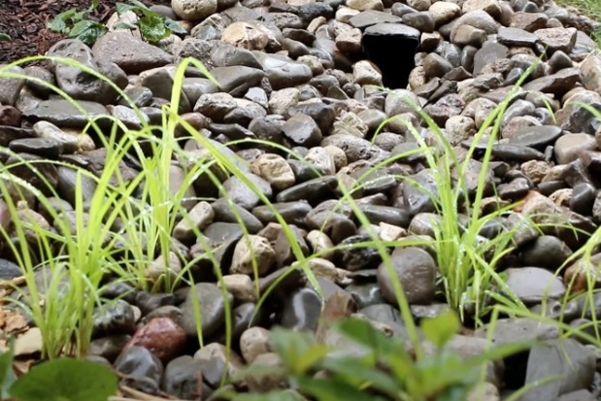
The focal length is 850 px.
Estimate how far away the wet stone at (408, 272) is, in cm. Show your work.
Edges: (376, 274), (436, 274)
True size ~ 14.4 cm
Size in pixels = 436 - 376 = 60 px
Distance from the camera = focal length * true size / size in pixels = 850 * 14.4 / 60 = 204.0 cm
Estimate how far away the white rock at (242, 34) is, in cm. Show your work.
Edges: (224, 29), (268, 42)
True size ~ 20.1 cm
Size in pixels = sqrt((268 - 224)**2 + (42 - 29)**2) = 46 px
Distance from the camera = focal length * true size / size in pixels = 850 * 20.1 / 46 = 371.4 cm
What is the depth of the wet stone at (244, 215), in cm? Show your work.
Edges: (211, 204), (263, 227)
True size ~ 16.0 cm
Size in pixels = sqrt((263 - 211)**2 + (227 - 204)**2) = 57 px
Distance from the camera = focal length * true size / size in pixels = 850 * 16.0 / 57 = 238.6 cm
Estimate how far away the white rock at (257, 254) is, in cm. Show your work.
Edges: (232, 255), (275, 255)
True size ~ 10.9 cm
Size in pixels = 275 - 232 = 43 px
Distance from the camera = focal length * true size / size in pixels = 850 * 10.9 / 43 = 215.5 cm
